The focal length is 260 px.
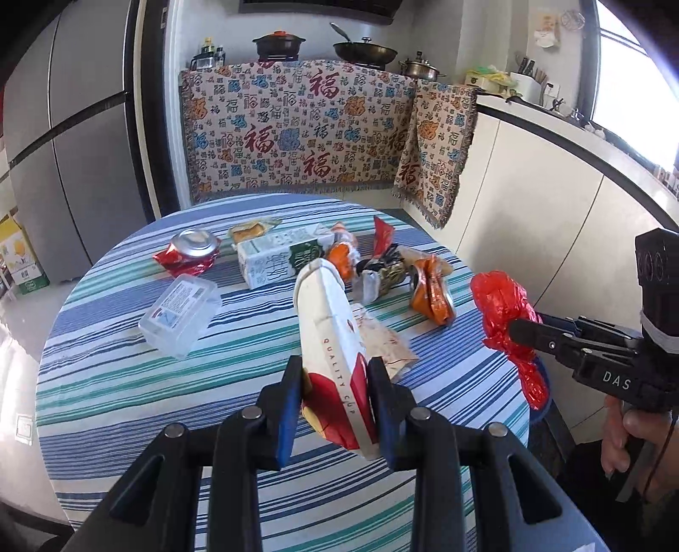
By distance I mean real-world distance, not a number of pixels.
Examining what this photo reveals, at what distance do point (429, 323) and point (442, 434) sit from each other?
0.245 meters

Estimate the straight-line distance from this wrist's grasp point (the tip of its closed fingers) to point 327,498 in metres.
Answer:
0.124

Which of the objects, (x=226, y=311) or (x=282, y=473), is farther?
(x=226, y=311)

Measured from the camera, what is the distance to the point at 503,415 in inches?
8.09

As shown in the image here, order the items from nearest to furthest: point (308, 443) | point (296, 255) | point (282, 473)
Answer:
point (282, 473) < point (308, 443) < point (296, 255)

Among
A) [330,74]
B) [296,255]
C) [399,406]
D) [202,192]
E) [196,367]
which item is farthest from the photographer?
[202,192]

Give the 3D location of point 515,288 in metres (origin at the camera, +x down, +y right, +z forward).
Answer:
(-0.001, 0.134, 0.157)

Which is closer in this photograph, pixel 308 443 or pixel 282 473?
pixel 282 473

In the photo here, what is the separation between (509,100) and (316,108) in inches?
27.64

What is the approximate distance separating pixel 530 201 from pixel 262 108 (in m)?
0.968

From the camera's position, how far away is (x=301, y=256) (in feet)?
1.027

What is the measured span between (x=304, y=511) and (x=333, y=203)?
50.2 cm

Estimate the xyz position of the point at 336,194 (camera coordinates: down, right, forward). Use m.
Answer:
(-0.440, 0.011, 1.135)

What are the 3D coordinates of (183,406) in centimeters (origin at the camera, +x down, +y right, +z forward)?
(10.4, -13.4, 18.6)

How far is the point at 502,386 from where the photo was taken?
23.1cm

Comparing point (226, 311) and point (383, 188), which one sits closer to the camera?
point (226, 311)

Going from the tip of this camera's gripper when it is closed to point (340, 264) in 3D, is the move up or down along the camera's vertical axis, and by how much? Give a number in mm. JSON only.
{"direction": "up", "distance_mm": 64}

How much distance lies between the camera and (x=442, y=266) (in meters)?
0.333

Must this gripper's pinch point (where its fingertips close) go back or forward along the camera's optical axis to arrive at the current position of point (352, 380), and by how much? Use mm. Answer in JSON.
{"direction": "back", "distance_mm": 35}

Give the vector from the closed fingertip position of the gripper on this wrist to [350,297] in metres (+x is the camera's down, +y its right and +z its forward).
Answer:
(-0.027, 0.020, 0.174)

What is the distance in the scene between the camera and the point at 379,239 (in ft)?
1.197

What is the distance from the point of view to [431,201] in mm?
1019

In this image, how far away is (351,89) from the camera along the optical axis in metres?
0.789

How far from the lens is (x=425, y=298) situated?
273 mm

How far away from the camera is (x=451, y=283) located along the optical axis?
0.355m

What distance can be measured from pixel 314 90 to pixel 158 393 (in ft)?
3.385

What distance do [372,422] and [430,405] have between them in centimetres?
15.8
